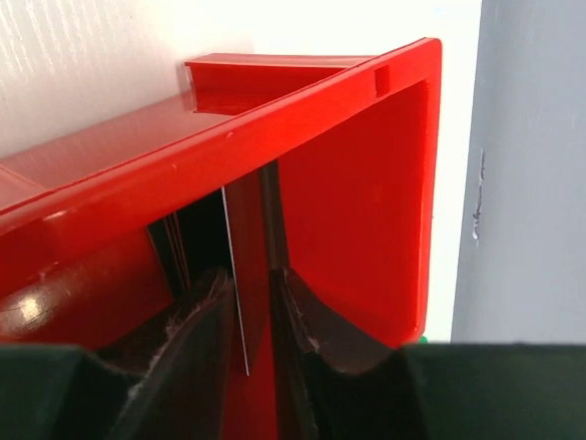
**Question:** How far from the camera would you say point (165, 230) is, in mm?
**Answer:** 154 millimeters

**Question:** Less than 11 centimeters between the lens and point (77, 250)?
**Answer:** yes

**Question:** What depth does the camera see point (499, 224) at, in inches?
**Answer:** 17.6 inches

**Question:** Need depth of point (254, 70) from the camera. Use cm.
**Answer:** 12.6 centimeters

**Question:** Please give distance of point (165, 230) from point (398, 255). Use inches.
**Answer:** 3.4 inches

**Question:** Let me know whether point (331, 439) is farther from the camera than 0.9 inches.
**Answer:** yes

